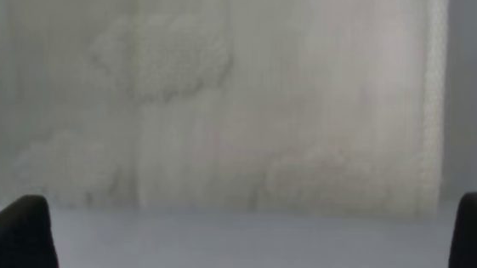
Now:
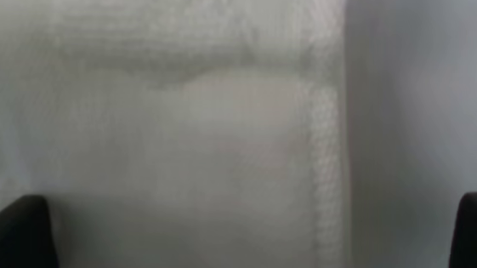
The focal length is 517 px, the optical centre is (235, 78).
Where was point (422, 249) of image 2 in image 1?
out of view
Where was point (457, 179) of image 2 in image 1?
out of view
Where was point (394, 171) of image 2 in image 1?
[476, 46]
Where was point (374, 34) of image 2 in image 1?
out of view
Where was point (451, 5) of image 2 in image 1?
out of view
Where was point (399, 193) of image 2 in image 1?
out of view
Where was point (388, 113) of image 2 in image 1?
out of view
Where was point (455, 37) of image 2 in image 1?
out of view
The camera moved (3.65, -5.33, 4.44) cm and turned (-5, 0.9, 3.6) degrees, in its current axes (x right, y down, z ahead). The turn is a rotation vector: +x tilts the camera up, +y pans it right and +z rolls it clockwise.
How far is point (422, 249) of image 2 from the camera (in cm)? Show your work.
Match in image 1: out of view, so can't triangulate
Estimated depth ≈ 13.3 cm
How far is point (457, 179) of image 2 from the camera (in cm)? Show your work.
Match in image 1: out of view, so can't triangulate
Estimated depth ≈ 12.7 cm
